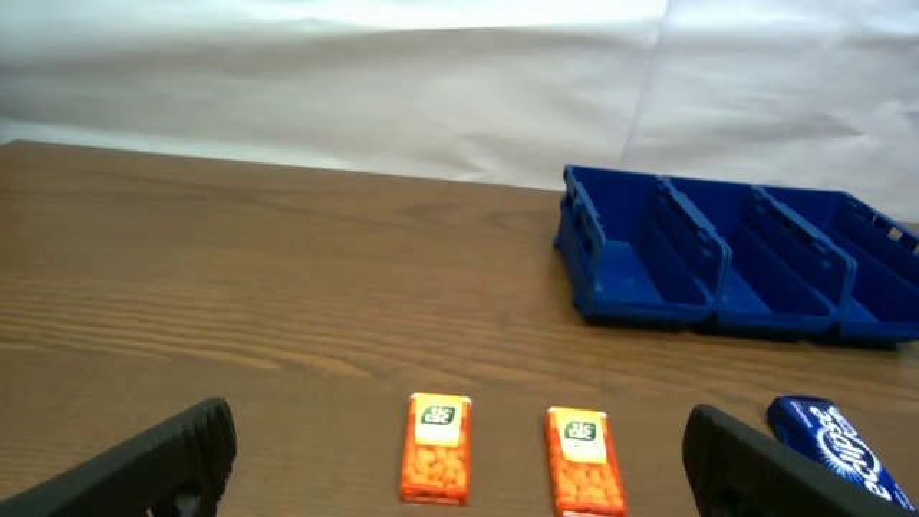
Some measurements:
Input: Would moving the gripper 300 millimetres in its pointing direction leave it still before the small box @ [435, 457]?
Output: No.
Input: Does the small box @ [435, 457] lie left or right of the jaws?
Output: left
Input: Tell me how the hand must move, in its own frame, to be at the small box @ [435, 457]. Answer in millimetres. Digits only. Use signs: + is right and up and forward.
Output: [-15, -139, 110]
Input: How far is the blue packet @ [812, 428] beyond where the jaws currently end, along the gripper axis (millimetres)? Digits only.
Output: 147
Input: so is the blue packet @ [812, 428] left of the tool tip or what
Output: No.
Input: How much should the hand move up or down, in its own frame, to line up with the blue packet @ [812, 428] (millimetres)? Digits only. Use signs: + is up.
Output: -141
